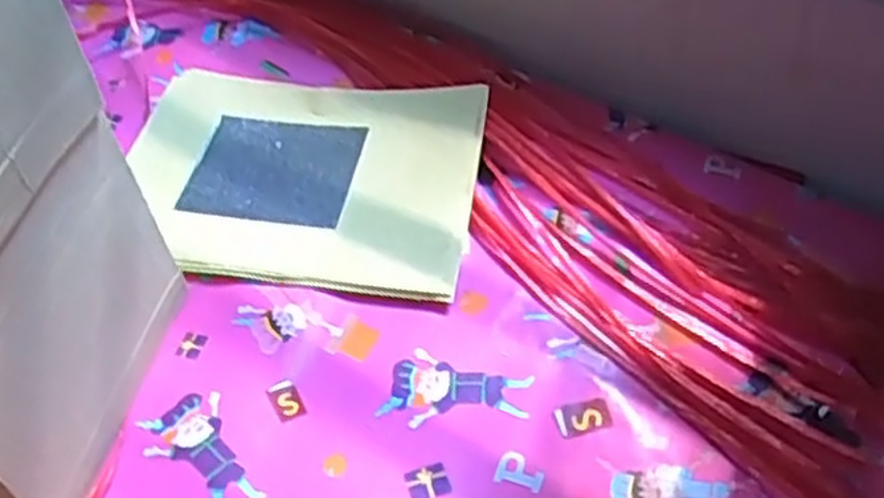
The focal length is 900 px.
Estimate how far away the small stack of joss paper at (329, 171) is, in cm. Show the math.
Edge pixels: (126, 157), (473, 194)
True size ≈ 22.3 cm
Apparent size = √((473 - 126)² + (194 - 157)²) = 349 px
Distance = focal length · true size / apparent size = 900 · 22.3 / 349 = 57.5 cm
